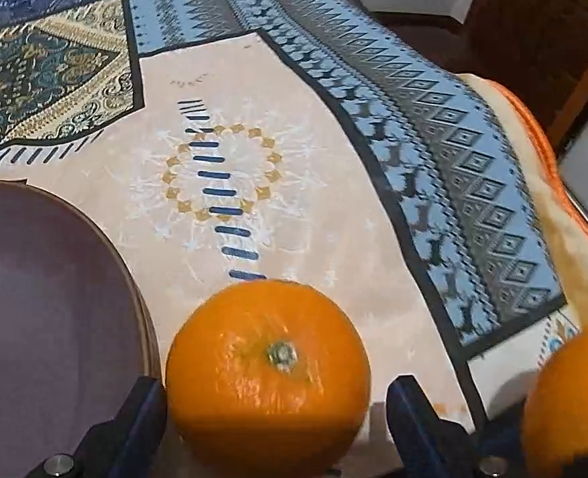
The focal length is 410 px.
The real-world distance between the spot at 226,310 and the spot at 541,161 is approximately 200 mm.
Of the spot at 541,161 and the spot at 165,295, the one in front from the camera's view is the spot at 165,295.
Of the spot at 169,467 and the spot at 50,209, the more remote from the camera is the spot at 50,209.
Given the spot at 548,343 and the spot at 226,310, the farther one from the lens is the spot at 548,343.
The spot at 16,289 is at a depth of 140 mm.
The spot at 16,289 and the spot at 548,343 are 234 mm apart.
